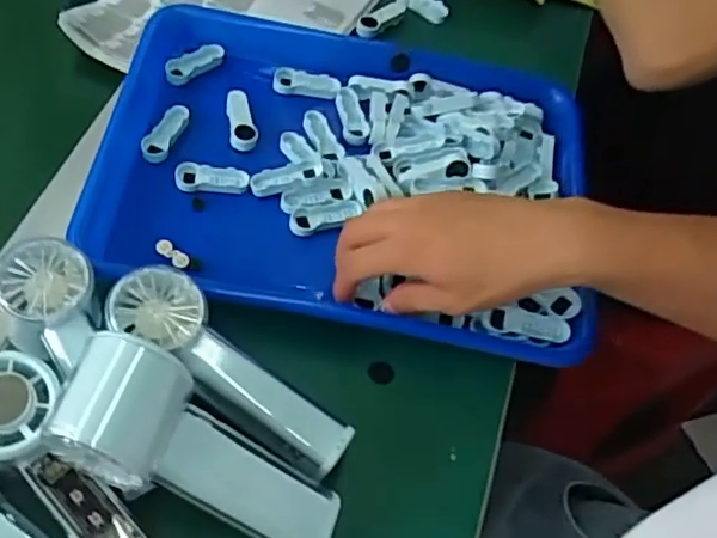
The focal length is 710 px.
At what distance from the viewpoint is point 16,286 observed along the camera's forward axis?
36.8cm

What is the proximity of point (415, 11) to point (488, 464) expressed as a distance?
16.03 inches

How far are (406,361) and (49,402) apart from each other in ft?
0.738

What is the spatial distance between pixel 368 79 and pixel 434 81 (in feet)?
0.168

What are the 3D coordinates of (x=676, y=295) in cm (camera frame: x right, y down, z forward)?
(16.0, 1.5, 41.3)

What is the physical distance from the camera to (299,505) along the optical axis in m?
0.364

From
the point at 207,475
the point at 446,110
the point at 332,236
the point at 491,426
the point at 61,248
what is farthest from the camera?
the point at 446,110

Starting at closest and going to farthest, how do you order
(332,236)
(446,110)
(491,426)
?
1. (491,426)
2. (332,236)
3. (446,110)

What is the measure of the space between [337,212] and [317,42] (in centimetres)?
14.8

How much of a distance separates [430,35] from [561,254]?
0.329m

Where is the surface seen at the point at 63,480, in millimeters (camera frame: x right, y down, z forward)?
(-149, 107, 332)

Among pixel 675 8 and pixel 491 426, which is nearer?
pixel 491 426

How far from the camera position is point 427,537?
0.404m

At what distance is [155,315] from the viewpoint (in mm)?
378

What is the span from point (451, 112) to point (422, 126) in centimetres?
2.6

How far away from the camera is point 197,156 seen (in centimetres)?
49.5

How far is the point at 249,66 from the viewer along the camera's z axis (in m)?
0.561

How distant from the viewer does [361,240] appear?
433 mm

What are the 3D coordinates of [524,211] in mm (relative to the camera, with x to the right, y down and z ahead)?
(85, -31, 415)

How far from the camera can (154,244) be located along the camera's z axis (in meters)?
0.454

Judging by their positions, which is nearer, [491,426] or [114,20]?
[491,426]

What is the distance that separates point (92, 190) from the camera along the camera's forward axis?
446 mm

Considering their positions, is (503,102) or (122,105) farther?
(503,102)
